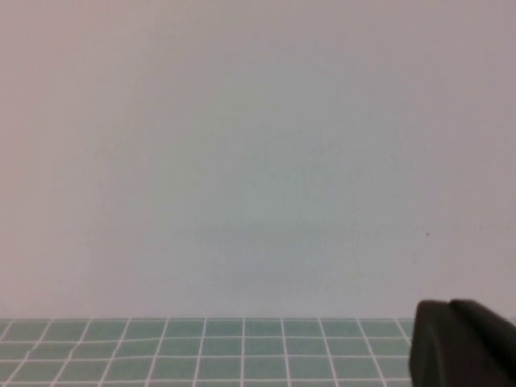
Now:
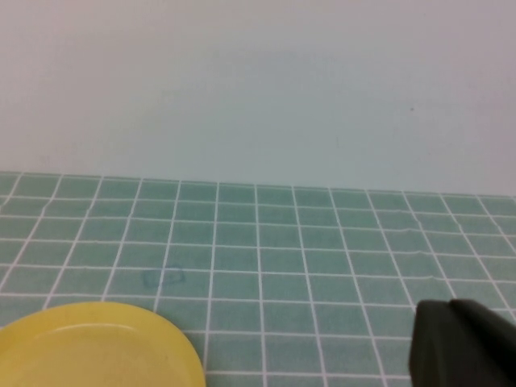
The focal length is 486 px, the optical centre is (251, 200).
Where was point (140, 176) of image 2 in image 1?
[128, 317]
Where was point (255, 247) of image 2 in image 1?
[238, 380]
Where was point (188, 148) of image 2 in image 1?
[175, 285]
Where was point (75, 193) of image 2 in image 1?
[61, 336]
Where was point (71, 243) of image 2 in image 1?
[49, 383]
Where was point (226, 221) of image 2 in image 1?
[210, 355]
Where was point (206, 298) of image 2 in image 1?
out of view
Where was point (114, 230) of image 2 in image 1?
[97, 369]
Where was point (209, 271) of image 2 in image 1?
out of view
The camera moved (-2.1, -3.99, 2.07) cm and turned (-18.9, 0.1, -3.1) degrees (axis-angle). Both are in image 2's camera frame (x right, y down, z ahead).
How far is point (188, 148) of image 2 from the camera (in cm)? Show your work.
Same point in image 1: (175, 285)
Lens distortion: small
Corrected for the turn = (175, 285) rotated by (18.9, -0.1, 3.1) degrees = (174, 119)
Parallax in y = 119 - 148 = -29 px
Pixels from centre = 119 - 200 = -81 px
Depth = (focal length * move down - pixels from centre * move ahead) / parallax = (486 * (-3.99) - (-81) * 2.07) / (-29) = (-1939.14 - (-167.67)) / (-29) = -1771.47 / (-29) = 61.1 cm
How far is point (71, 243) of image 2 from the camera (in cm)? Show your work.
Same point in image 1: (49, 383)
Lens distortion: small
Corrected for the turn = (49, 383) rotated by (18.9, -0.1, 3.1) degrees = (55, 205)
Parallax in y = 205 - 243 = -38 px
Pixels from centre = 205 - 200 = 5 px
Depth = (focal length * move down - pixels from centre * move ahead) / parallax = (486 * (-3.99) - 5 * 2.07) / (-38) = (-1939.14 - 10.35) / (-38) = -1949.49 / (-38) = 51.3 cm
